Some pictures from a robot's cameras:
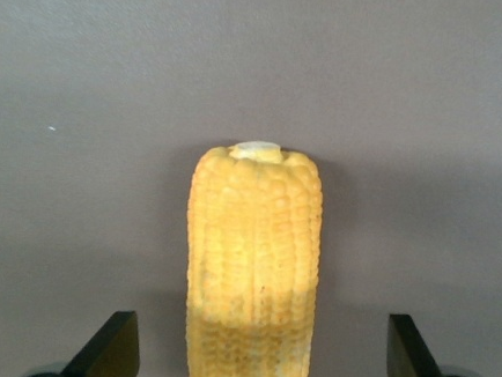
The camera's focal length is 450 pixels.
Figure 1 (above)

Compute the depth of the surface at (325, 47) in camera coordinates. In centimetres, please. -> 18.3 centimetres.
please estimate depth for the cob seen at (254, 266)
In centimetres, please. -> 16.0 centimetres.
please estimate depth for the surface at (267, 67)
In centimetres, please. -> 18.7 centimetres.
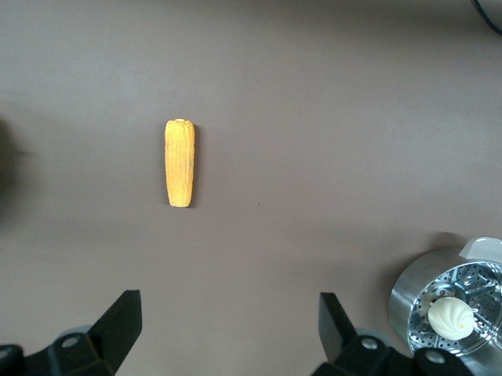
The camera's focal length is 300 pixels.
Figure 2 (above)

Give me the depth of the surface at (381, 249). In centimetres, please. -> 59.0 centimetres.
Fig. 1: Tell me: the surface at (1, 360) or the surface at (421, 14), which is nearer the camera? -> The surface at (421, 14).
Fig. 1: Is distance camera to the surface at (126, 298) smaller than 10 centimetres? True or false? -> False.
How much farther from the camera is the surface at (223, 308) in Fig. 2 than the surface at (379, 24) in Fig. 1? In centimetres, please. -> 42.6 centimetres.
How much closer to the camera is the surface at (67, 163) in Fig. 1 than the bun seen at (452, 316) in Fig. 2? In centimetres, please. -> 36.6 centimetres.
